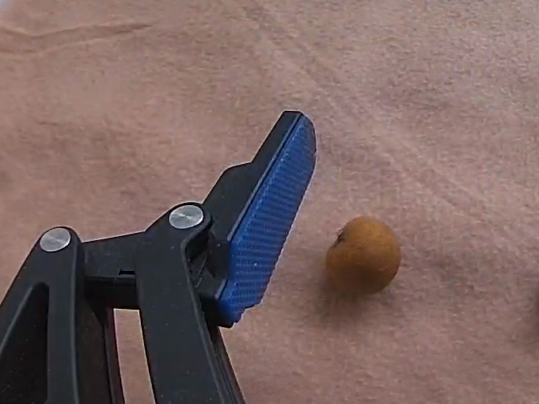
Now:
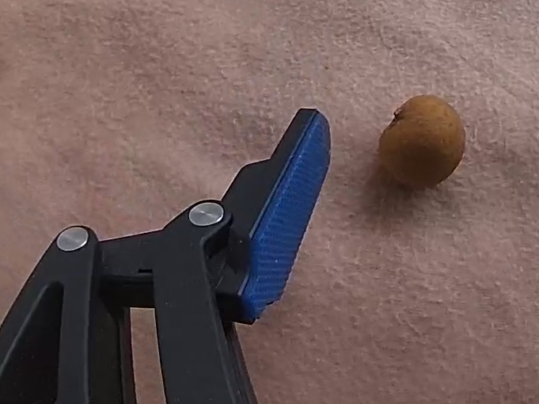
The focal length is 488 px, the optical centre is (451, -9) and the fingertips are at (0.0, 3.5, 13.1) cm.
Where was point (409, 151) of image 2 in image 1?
[349, 268]
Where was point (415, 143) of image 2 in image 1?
[354, 263]
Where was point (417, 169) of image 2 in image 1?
[358, 282]
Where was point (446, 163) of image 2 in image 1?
[383, 277]
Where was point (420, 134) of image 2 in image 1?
[358, 255]
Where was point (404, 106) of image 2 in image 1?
[346, 227]
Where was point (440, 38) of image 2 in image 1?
[386, 151]
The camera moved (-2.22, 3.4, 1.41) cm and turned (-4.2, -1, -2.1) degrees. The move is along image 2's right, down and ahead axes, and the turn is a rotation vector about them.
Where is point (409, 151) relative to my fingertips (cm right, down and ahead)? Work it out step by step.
Match in image 1: (349, 268)
Lens distortion: too large to triangulate
Estimated depth: about 13.2 cm
Right of the camera: about -1.2 cm
Down from the camera: about 4.5 cm
From the fingertips = (right, down, depth) - fingertips = (-1.2, 4.5, 13.2) - (0.0, 3.5, 13.1) = (-1.2, 1.0, 0.1) cm
Between the fingers? maybe
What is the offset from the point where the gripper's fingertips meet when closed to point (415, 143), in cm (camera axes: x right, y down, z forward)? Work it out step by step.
Match in image 1: (354, 263)
Lens distortion: too large to triangulate
Estimated depth: about 13.2 cm
Right of the camera: about -1.0 cm
Down from the camera: about 4.3 cm
From the fingertips = (right, down, depth) - fingertips = (-1.0, 4.3, 13.2) - (0.0, 3.5, 13.1) = (-1.0, 0.8, 0.1) cm
Between the fingers? yes
